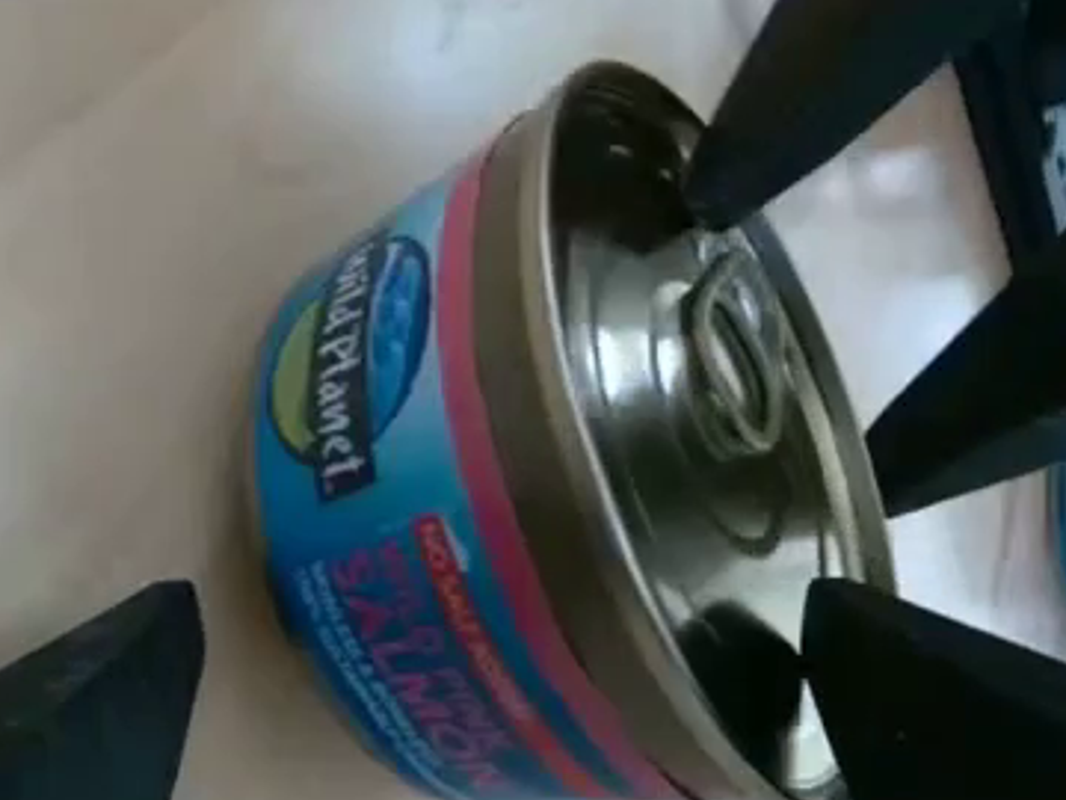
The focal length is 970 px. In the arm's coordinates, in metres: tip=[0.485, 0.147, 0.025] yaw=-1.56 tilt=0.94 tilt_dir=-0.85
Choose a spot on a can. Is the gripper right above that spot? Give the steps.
Can: at (564, 487)
Spot straight below the gripper: (485, 638)
Error right in the image ≈ -0.017 m, after correcting for the viewing angle (in raw pixels, the point is right of the landing spot)
Error up in the image ≈ 0.012 m
Image right, in the arm's axes = (cos(yaw), sin(yaw)) = (cos(-1.56), sin(-1.56)) = (0.011, -1.000)
Image up, in the arm's axes = (-sin(yaw), cos(yaw)) = (1.000, 0.011)
Move = error right · image right + error up · image up = -0.017 · (0.011, -1.000) + 0.012 · (1.000, 0.011) = (0.012, 0.017) m
Goal = tip + move = (0.485, 0.147) + (0.012, 0.017) = (0.497, 0.164) m
Length of the move = √(0.012² + 0.017²) = 0.021 m
Lined up (within 0.02 m)? 0.021 ≥ 0.02, so no
